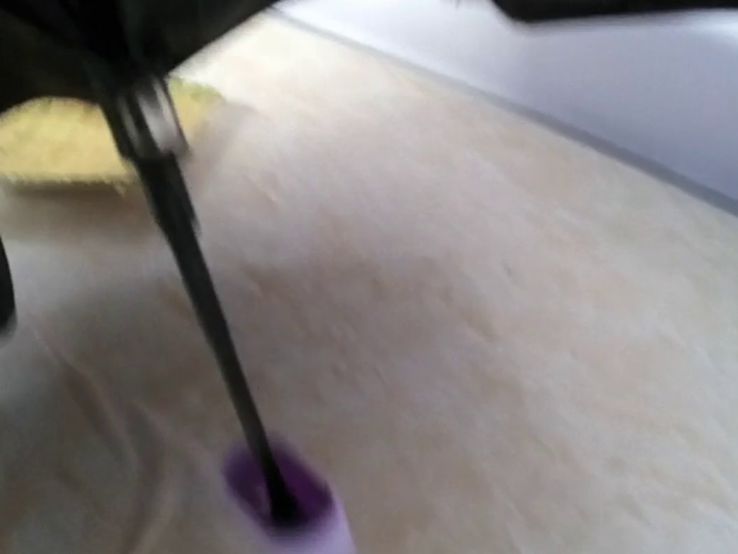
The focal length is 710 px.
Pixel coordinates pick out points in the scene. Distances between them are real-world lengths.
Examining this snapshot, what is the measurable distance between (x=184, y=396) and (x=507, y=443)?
0.188m

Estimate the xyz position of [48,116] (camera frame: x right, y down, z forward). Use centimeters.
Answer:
(-30.1, -15.1, 62.4)

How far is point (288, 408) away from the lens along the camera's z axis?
0.398 m

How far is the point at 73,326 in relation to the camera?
45.2cm

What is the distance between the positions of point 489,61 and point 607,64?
4.73 inches

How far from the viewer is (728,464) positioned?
0.354 m

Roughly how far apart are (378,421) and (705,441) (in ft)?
0.599

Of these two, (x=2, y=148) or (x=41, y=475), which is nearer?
(x=41, y=475)

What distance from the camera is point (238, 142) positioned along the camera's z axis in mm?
593

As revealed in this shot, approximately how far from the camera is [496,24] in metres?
0.599

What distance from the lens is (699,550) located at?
12.66 inches

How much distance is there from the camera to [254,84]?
0.664 metres

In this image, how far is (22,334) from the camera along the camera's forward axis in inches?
17.64

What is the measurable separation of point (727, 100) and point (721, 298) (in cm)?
15.8

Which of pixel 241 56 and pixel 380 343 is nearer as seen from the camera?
pixel 380 343

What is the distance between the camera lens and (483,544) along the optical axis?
1.096ft

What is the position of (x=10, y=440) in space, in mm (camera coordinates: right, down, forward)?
(-213, 97, 388)

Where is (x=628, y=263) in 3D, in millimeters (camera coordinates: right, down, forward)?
(176, -9, 465)

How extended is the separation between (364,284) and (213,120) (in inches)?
9.97

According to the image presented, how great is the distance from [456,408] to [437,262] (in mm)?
119
